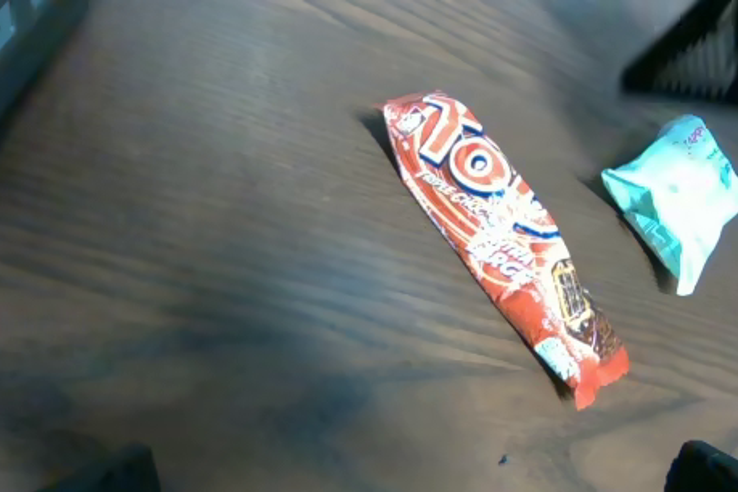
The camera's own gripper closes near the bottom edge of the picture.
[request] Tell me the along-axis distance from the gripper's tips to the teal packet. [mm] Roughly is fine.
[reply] Looks like 219 millimeters.
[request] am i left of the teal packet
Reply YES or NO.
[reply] YES
